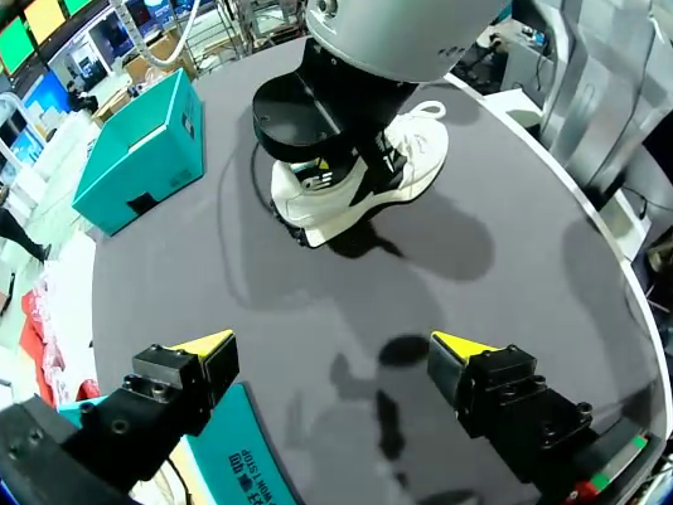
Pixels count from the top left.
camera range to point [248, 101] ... 585 mm
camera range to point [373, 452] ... 245 mm
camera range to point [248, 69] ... 694 mm
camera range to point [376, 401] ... 274 mm
